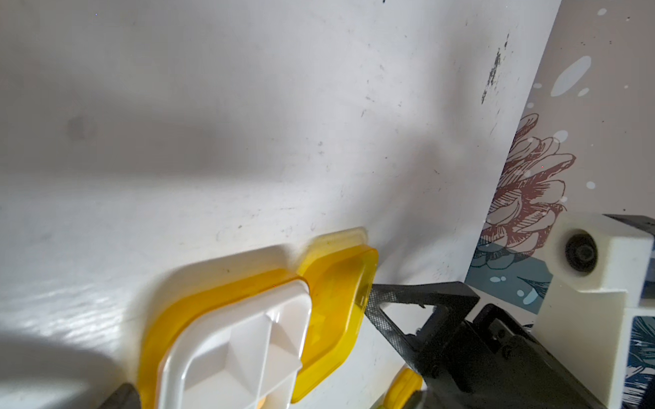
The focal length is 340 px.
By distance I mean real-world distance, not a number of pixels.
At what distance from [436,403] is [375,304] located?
0.438 ft

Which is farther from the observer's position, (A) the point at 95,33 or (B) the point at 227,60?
(B) the point at 227,60

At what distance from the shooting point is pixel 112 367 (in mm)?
85

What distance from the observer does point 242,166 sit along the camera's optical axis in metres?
0.103

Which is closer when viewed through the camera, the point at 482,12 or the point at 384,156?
the point at 384,156

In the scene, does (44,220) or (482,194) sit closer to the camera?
(44,220)

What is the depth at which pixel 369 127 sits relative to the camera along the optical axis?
0.165 m

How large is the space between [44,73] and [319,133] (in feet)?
0.299

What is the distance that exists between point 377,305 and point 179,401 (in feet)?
0.500

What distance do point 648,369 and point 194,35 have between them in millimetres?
717

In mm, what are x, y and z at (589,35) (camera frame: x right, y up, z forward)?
(407, 251, 603)

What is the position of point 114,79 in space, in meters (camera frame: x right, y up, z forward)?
(-0.045, 0.025, 0.065)

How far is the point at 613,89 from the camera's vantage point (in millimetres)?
584

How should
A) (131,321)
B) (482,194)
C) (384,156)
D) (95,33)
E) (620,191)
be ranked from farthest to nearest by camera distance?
(620,191)
(482,194)
(384,156)
(131,321)
(95,33)

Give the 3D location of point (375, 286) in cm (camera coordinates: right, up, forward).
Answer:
(2.9, -4.9, 22.2)

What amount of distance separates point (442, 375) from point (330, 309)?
10.8 centimetres

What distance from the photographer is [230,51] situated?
87 mm

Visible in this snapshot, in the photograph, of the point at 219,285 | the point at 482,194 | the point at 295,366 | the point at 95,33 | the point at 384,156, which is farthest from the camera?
the point at 482,194

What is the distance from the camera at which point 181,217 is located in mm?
89

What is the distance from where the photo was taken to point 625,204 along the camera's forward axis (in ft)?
1.874

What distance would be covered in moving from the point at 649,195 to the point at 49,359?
0.711m

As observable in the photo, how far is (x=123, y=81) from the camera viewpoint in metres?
0.066

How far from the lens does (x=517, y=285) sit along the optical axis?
64.1 centimetres
